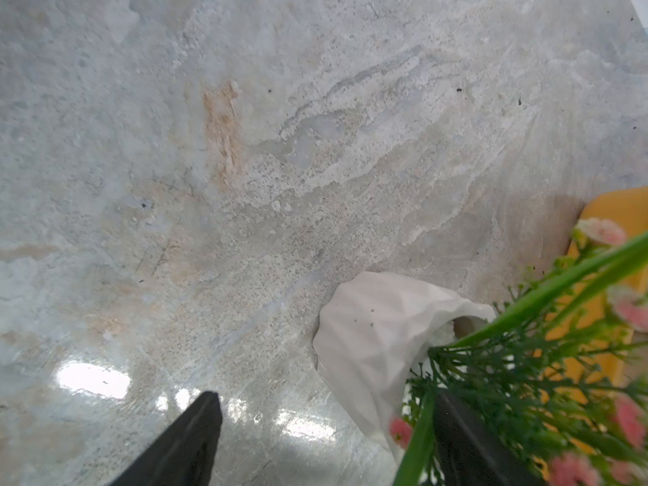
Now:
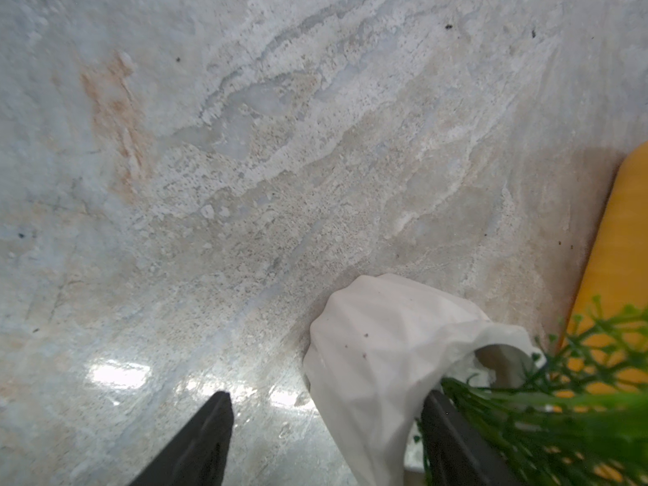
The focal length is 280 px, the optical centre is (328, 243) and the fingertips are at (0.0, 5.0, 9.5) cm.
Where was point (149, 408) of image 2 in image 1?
[213, 358]
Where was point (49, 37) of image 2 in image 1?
[186, 64]
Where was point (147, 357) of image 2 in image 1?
[218, 316]
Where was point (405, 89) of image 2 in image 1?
[425, 132]
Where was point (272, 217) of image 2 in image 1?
[321, 216]
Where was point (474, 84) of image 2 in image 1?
[474, 134]
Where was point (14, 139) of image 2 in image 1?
[151, 133]
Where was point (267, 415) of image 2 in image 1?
[300, 378]
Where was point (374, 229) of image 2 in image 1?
[394, 236]
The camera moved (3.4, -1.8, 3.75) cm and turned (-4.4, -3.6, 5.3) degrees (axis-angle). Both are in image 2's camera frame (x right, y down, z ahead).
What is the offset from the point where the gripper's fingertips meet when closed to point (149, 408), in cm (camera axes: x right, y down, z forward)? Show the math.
Same point in image 1: (213, 358)
Lens distortion: small
Without the rotation = (213, 358) rotated by (4.4, 3.6, -5.3) degrees = (245, 340)
Disparity in x = 245 − 149 = 96 px
Pixels from centre = 245 − 328 = -83 px
Depth = (focal length × move right − pixels from centre × move ahead) ÷ disparity = (280 × 3.4 − (-83) × 3.75) ÷ 96 = (952 − (-311.25)) ÷ 96 = 1263.25 ÷ 96 = 13.2 cm
Right of the camera ≈ -8.5 cm
Down from the camera ≈ 7.3 cm
Offset = (right, down, depth) − fingertips = (-8.5, 7.3, 13.2) − (0.0, 5.0, 9.5) = (-8.5, 2.3, 3.7) cm
Between the fingers? no
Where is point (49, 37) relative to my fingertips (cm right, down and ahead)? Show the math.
Same point in image 1: (186, 64)
Lens distortion: small
Without the rotation = (186, 64) rotated by (4.4, 3.6, -5.3) degrees = (184, 52)
Disparity in x = 184 − 49 = 135 px
Pixels from centre = 184 − 328 = -144 px
Depth = (focal length × move right − pixels from centre × move ahead) ÷ disparity = (280 × 3.4 − (-144) × 3.75) ÷ 135 = (952 − (-540)) ÷ 135 = 1492 ÷ 135 = 11.1 cm
Right of the camera ≈ -11.1 cm
Down from the camera ≈ -7.7 cm
Offset = (right, down, depth) − fingertips = (-11.1, -7.7, 11.1) − (0.0, 5.0, 9.5) = (-11.1, -12.7, 1.6) cm
Between the fingers? no
